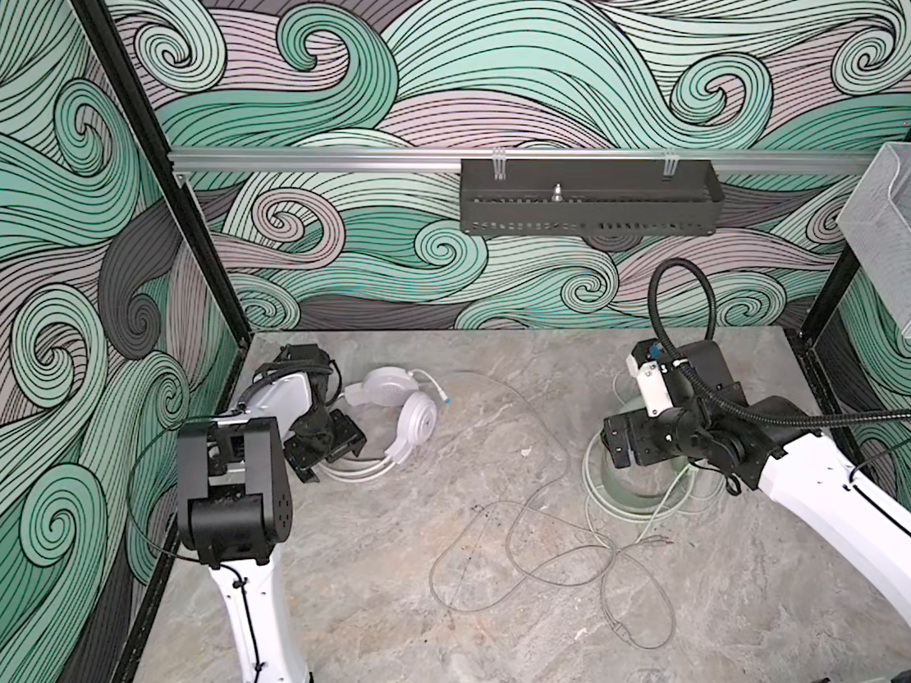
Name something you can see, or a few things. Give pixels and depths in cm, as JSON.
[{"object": "white over-ear headphones", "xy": [388, 387], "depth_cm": 106.9}]
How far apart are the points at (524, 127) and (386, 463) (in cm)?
59.5
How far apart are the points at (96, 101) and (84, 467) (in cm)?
51.2
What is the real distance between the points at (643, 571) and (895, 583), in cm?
48.2
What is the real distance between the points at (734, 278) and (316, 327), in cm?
87.3
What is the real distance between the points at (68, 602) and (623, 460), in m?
0.742
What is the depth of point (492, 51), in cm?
87.6
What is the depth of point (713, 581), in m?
0.906
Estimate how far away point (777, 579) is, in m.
0.907
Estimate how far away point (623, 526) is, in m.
0.961
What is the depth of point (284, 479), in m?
0.611
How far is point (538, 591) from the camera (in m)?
0.893
